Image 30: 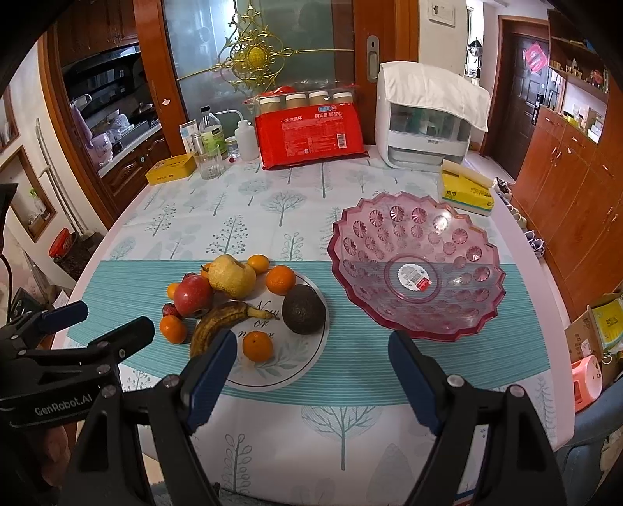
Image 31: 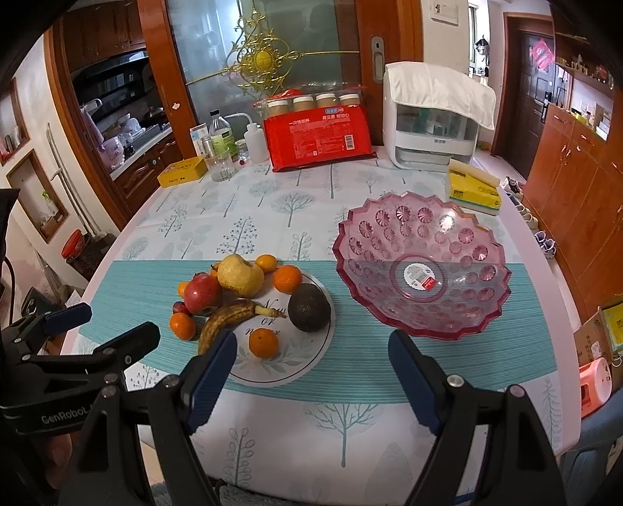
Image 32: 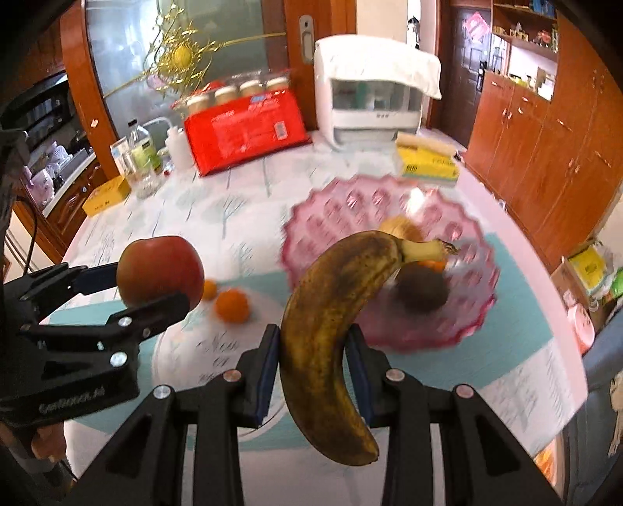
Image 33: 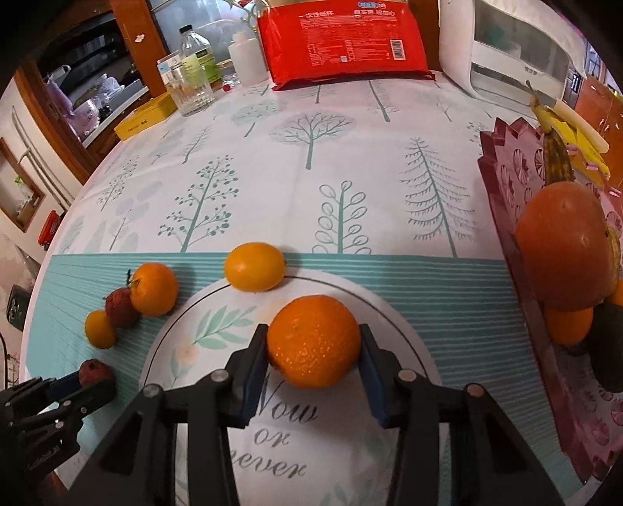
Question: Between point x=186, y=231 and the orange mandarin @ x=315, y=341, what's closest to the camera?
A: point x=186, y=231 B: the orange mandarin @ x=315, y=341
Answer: B

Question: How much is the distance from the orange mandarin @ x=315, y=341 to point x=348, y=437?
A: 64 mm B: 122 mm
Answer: A

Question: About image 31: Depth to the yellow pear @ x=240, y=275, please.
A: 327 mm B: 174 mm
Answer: A

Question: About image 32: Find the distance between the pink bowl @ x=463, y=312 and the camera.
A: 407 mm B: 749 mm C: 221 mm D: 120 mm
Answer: C

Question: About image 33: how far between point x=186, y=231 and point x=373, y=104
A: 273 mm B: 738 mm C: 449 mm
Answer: A

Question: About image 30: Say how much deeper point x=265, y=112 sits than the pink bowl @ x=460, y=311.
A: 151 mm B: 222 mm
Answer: B

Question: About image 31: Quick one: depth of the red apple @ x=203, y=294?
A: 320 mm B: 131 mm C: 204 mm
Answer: A

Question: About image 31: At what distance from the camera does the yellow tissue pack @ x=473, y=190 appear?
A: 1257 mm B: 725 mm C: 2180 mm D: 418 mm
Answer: D

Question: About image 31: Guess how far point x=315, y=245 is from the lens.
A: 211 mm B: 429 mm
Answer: B

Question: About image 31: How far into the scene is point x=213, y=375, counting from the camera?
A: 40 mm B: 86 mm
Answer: B

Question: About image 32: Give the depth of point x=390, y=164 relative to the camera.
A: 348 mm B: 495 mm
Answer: B

